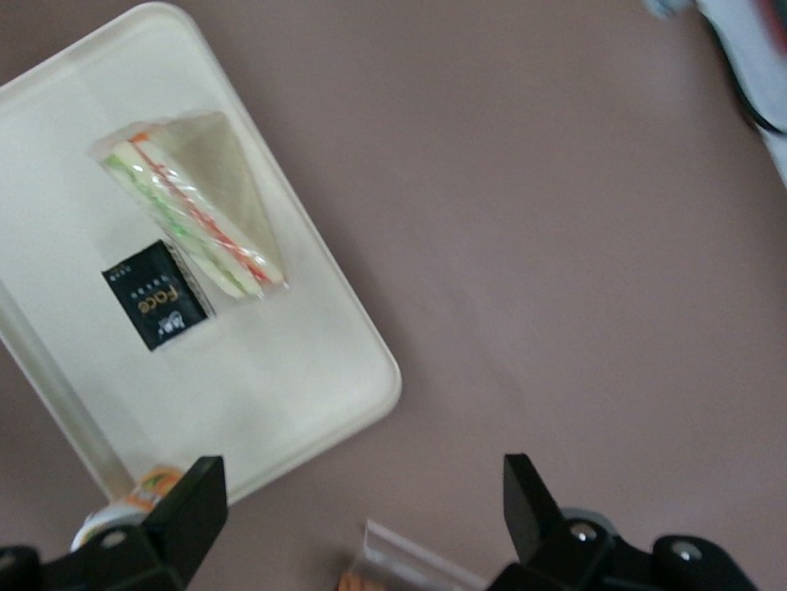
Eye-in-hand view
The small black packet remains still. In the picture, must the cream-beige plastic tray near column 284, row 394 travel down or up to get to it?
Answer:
up
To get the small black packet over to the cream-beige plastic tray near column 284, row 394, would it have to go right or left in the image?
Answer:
right
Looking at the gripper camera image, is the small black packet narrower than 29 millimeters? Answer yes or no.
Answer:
no
